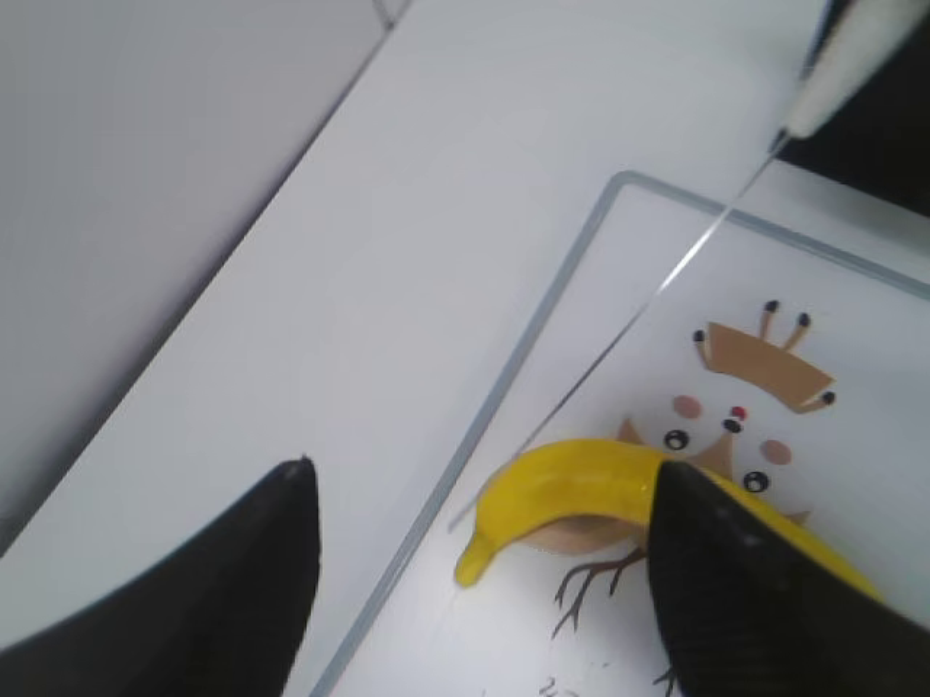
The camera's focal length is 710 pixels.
What is the depth gap between the gripper fingertips and the banana located at (567, 478), along the approach direction only? Reply in plain English.

The banana located at (567, 478) is 16.9 centimetres ahead.

Would the gripper have to move left or right to meet the banana located at (567, 478)? Reply in plain English.

Going by the photo, right.

